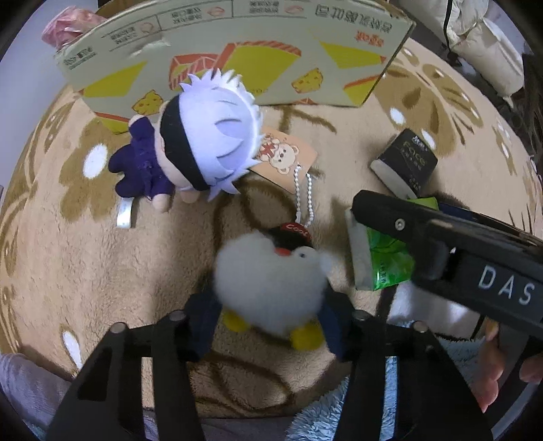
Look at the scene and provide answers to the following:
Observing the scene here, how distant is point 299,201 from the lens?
143 mm

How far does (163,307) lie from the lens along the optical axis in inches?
4.62

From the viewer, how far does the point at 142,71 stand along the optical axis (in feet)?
0.303

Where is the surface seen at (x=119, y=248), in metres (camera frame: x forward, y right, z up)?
(0.123, -0.108, -0.019)

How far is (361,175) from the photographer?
153 millimetres

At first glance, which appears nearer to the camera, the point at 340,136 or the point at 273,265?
the point at 273,265

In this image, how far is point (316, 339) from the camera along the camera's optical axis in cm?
9.9

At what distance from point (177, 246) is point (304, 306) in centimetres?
8.8

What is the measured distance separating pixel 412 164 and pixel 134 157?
8.11 inches

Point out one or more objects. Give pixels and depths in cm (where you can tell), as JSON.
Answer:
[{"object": "bead chain", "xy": [297, 189]}, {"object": "fluffy white penguin plush", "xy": [271, 285], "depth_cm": 9.2}, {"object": "cardboard box", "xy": [237, 57], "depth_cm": 10.4}]

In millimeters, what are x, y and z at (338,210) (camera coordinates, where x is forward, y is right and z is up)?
(145, 50, 8)

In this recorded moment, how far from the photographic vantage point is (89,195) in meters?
0.128

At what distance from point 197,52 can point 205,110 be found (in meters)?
0.047

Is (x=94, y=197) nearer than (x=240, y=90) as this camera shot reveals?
No

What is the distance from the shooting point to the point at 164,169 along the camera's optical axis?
112 mm

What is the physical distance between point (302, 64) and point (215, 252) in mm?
144

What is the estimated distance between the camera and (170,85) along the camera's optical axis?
11.4 centimetres
